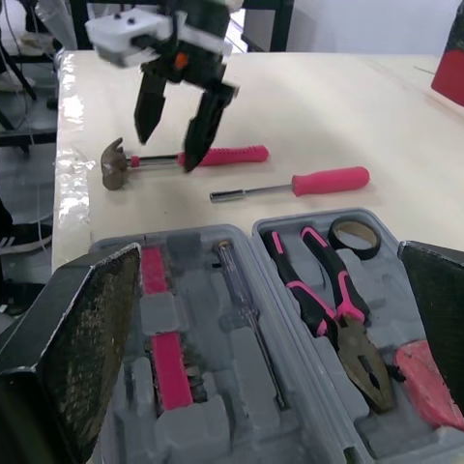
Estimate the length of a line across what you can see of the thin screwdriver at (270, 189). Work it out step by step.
Real size ≈ 16.2 cm
Edge pixels: (210, 197), (368, 176)
Size in pixels = sqrt((368 - 210)^2 + (197 - 176)^2) = 159 px
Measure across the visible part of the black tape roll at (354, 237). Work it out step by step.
Real size ≈ 4.2 cm
Edge pixels: (329, 227), (379, 247)
Size in pixels = sqrt((379 - 329)^2 + (247 - 227)^2) = 54 px
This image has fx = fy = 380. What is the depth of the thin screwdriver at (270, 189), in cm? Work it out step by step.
Depth = focal length * real size / size in pixels = 380 * 16.2 / 159 = 38.7 cm
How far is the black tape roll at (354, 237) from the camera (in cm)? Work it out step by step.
Depth = focal length * real size / size in pixels = 380 * 4.2 / 54 = 29.6 cm
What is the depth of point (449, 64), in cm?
60.7
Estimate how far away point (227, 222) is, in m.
0.337
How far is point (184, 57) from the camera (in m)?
0.282
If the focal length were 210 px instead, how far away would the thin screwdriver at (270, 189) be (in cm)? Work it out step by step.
Depth = focal length * real size / size in pixels = 210 * 16.2 / 159 = 21.4 cm
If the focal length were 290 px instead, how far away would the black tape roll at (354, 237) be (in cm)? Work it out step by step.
Depth = focal length * real size / size in pixels = 290 * 4.2 / 54 = 22.6 cm
